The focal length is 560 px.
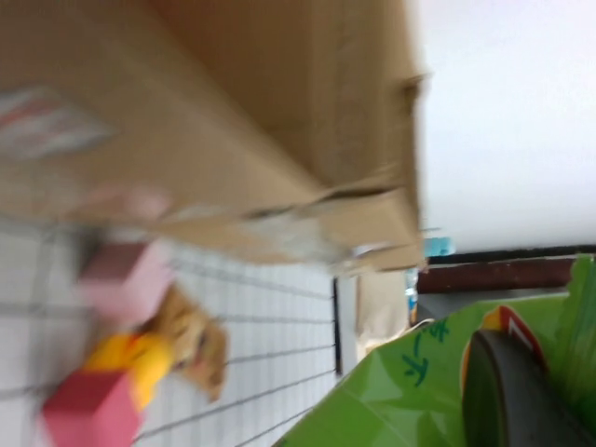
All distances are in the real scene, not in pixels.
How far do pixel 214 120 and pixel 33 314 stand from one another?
0.190 metres

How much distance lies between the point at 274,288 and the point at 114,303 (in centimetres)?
35.4

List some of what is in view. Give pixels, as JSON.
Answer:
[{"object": "green bag", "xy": [400, 395]}]

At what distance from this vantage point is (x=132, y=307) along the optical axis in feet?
1.124

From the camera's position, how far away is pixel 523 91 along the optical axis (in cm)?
63.7

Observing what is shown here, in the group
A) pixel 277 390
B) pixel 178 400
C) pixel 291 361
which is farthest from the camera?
pixel 291 361

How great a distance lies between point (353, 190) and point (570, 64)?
0.393 m

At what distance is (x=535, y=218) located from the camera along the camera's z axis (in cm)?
124.0

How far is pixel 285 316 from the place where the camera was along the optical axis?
28.25 inches

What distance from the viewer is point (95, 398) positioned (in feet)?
0.999

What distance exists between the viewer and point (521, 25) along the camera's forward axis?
20.00 inches

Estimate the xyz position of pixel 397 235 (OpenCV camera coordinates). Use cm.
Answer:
(7.4, 0.3, 40.1)

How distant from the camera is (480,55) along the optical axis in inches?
22.03

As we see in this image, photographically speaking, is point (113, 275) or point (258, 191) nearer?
point (258, 191)

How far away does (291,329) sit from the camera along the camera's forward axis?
2.425ft

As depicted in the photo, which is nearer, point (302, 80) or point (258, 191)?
point (258, 191)

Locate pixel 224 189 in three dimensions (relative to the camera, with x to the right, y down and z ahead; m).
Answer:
(-0.030, -0.018, 0.245)

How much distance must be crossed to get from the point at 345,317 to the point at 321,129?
2.414ft
